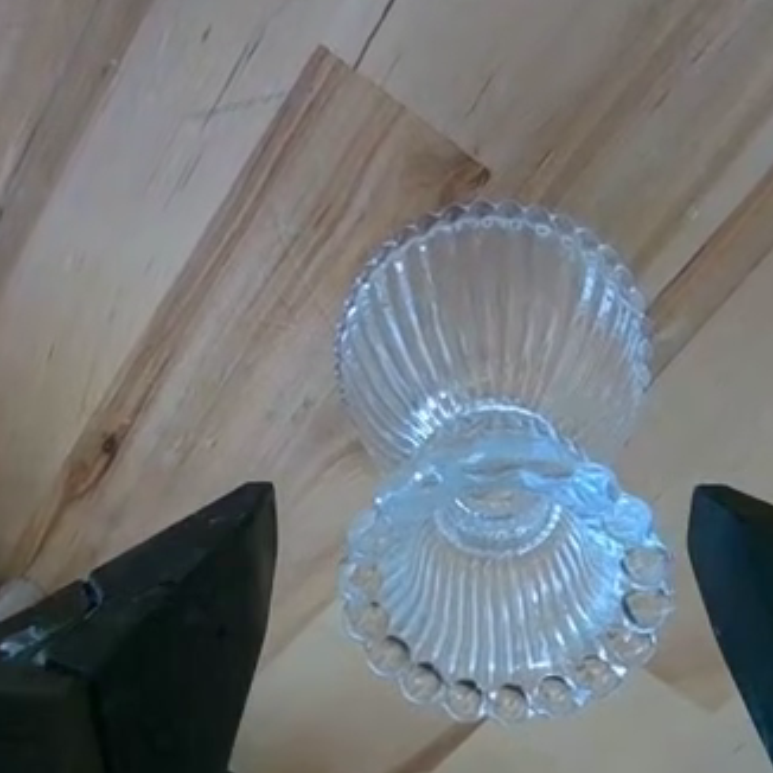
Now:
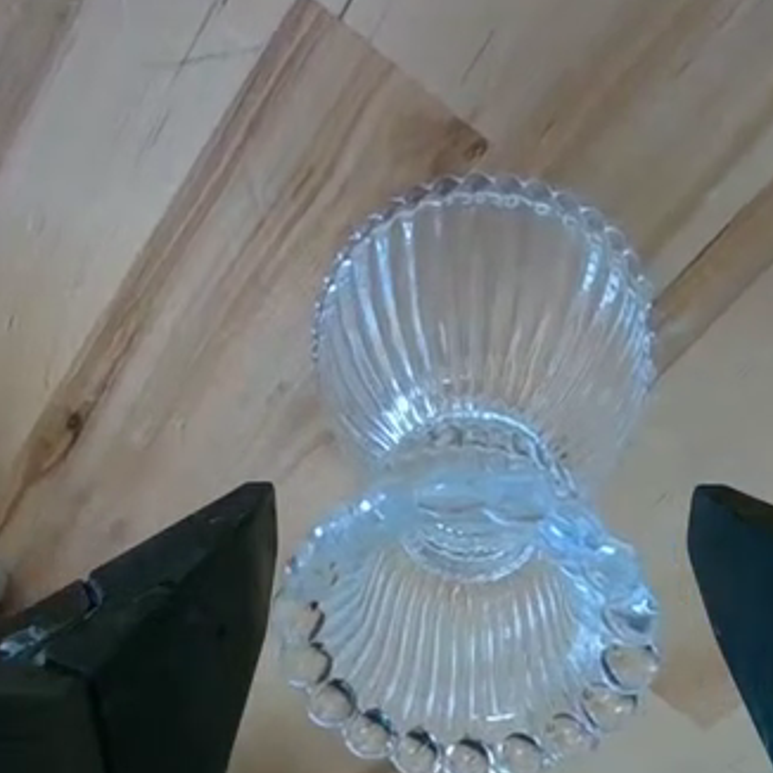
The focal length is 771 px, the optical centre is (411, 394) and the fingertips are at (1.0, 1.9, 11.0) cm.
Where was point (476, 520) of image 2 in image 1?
[508, 494]
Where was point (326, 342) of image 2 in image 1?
[350, 357]
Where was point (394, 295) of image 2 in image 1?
[416, 310]
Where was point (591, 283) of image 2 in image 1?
[590, 294]
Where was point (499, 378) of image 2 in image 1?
[515, 379]
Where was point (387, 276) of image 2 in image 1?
[408, 293]
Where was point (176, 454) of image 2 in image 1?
[206, 471]
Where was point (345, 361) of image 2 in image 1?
[372, 370]
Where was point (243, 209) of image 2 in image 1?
[267, 242]
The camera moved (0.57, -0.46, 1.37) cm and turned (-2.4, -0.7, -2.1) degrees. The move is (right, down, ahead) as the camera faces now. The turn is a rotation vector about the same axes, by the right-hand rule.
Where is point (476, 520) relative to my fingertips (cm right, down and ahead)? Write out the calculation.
Match in image 1: (508, 494)
Lens distortion: small
Corrected for the turn = (508, 494) rotated by (2.4, 0.7, 2.1) degrees = (514, 465)
Shift in y = 465 - 520 = -55 px
Pixels from centre = 465 - 394 = 71 px
Depth = (focal length * move down - pixels from centre * move ahead) / shift = (771 * (-0.46) - 71 * 1.37) / (-55) = (-354.66 - 97.27) / (-55) = -451.93 / (-55) = 8.2 cm
Right of the camera = (x - centre x) * depth / focal length = (476 - 411) * 8.2 / 771 = 0.7 cm
Down from the camera = (y - centre y) * depth / focal length = (520 - 394) * 8.2 / 771 = 1.3 cm
Offset = (right, down, depth) - fingertips = (0.7, 1.3, 8.2) - (1.0, 1.9, 11.0) = (-0.3, -0.6, -2.8) cm
Between the fingers? maybe
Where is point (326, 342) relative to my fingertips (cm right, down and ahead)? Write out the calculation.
Match in image 1: (350, 357)
Lens distortion: small
Corrected for the turn = (350, 357) rotated by (2.4, 0.7, 2.1) degrees = (361, 323)
Shift in x = 361 - 326 = 35 px
Pixels from centre = 361 - 411 = -50 px
Depth = (focal length * move right - pixels from centre * move ahead) / shift = (771 * 0.57 - (-50) * 1.37) / 35 = (439.47 - (-68.5)) / 35 = 507.97 / 35 = 14.5 cm
Right of the camera = (x - centre x) * depth / focal length = (326 - 411) * 14.5 / 771 = -1.6 cm
Down from the camera = (y - centre y) * depth / focal length = (342 - 394) * 14.5 / 771 = -1.0 cm
Offset = (right, down, depth) - fingertips = (-1.6, -1.0, 14.5) - (1.0, 1.9, 11.0) = (-2.6, -2.9, 3.5) cm
Between the fingers? no
